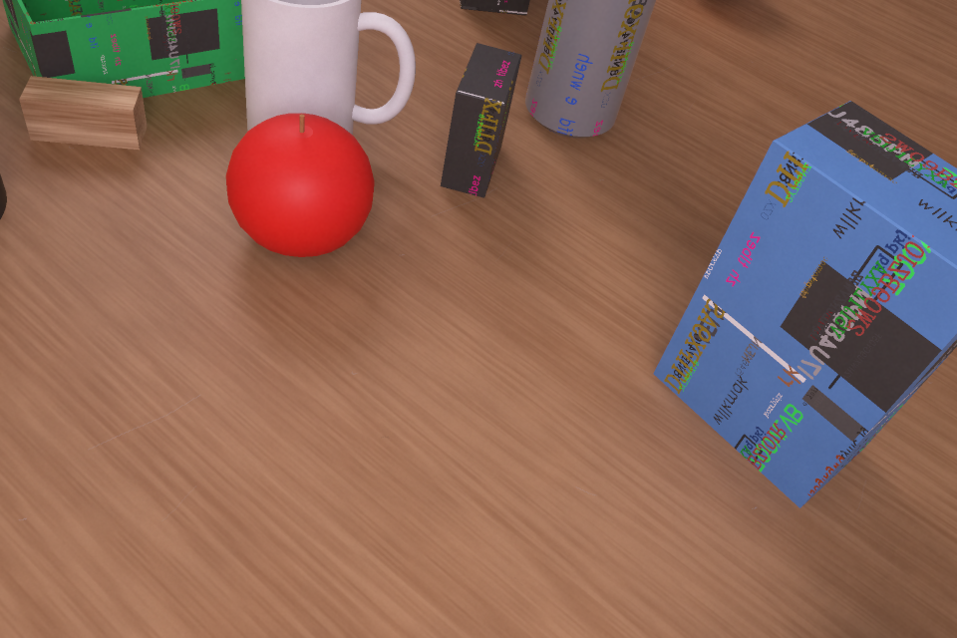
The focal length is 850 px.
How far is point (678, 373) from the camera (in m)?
0.471
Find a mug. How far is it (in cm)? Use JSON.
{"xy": [315, 60], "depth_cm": 49.6}
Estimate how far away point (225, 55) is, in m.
0.588
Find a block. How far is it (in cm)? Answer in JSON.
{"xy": [84, 113], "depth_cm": 51.9}
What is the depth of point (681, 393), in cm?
47.5
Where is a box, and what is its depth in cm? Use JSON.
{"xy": [479, 119], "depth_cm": 52.1}
